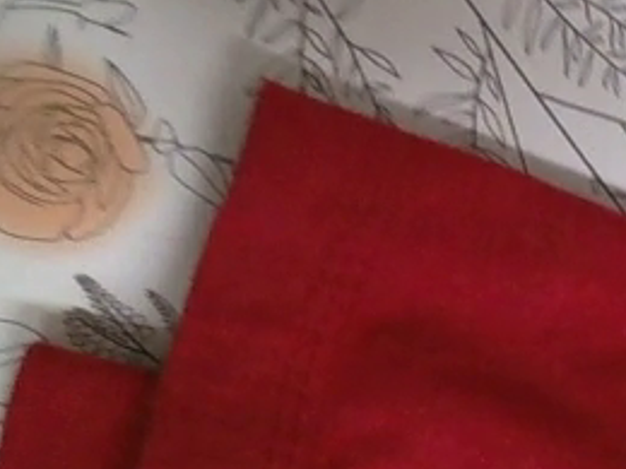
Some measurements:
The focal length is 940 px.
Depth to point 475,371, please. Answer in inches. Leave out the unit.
6.1

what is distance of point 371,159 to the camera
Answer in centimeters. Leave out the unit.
14.8

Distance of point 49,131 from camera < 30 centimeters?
Yep.

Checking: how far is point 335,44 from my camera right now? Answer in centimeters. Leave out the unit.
15.1

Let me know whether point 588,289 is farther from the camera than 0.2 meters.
Nope.

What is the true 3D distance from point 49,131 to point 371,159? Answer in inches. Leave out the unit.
1.9

